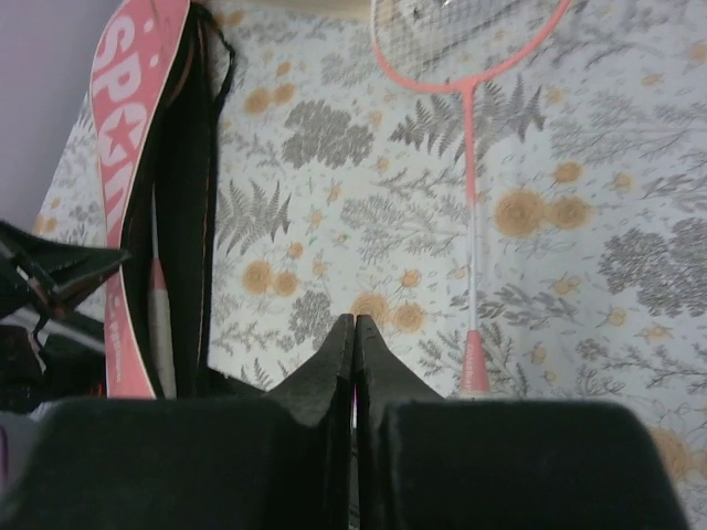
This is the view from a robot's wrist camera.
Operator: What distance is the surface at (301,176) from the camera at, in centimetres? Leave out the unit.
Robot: 50.8
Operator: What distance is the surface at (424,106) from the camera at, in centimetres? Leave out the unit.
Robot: 46.5
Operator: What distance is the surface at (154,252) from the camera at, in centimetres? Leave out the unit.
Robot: 52.7
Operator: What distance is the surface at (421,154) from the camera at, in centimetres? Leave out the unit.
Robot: 45.4
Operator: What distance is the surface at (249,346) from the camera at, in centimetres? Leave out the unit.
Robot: 48.4
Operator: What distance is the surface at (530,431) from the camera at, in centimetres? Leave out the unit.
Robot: 3.2
